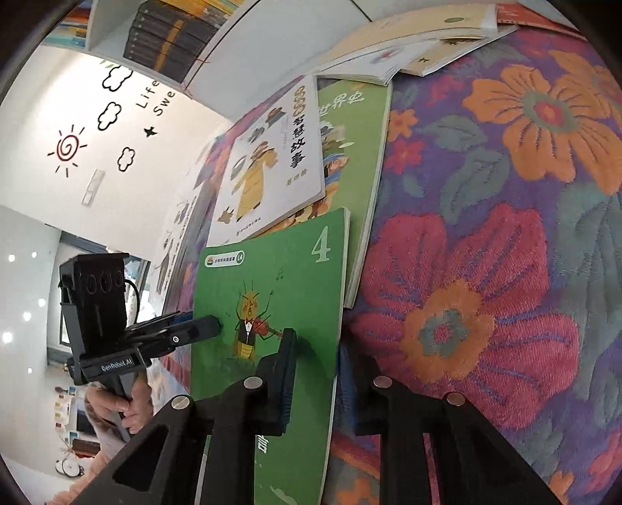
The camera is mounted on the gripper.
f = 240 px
Quick one: depth of the spot at pixel [200, 95] in mm?
=> Approx. 459 mm.
Report the point-to-point distance between the spot at pixel [315, 133] and the spot at pixel [493, 345]. Measure in mm.
=> Approx. 196 mm.
Is the spot at pixel [167, 328] or the spot at pixel [461, 163] the nearer one?
=> The spot at pixel [461, 163].
